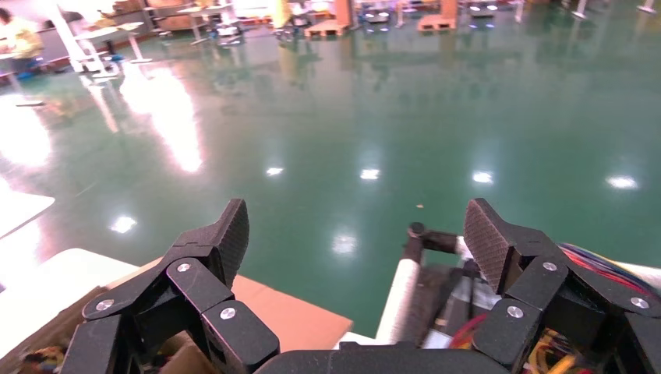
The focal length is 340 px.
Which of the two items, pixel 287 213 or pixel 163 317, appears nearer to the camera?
pixel 163 317

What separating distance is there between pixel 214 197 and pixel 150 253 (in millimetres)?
529

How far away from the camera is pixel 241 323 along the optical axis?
7.9 centimetres

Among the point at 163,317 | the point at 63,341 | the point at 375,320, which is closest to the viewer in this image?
the point at 163,317

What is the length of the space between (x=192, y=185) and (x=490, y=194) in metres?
1.931

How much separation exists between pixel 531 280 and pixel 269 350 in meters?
0.071

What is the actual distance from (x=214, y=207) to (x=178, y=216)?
224 millimetres

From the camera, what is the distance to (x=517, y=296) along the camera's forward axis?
8.6 cm

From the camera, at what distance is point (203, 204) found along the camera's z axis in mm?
2173

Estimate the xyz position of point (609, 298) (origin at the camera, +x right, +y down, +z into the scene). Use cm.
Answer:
(7.2, 2.8, 8.8)

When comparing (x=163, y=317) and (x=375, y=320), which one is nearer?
(x=163, y=317)

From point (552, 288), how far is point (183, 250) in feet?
0.353

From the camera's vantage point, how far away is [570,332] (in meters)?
0.096

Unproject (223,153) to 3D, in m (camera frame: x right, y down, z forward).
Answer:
(-0.863, -0.291, 2.678)

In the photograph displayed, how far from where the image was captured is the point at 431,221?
6.028 ft

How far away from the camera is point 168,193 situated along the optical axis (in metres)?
2.300

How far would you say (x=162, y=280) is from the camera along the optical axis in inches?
3.90

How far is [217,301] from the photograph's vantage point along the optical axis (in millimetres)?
86

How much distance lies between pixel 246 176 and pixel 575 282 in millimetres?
2398

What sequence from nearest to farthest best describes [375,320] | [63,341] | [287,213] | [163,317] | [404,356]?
[404,356]
[163,317]
[63,341]
[375,320]
[287,213]

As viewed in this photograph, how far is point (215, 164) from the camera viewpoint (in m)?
2.571

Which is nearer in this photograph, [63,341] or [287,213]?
[63,341]

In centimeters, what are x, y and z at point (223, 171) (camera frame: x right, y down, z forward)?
(-79.5, -13.8, 246.7)
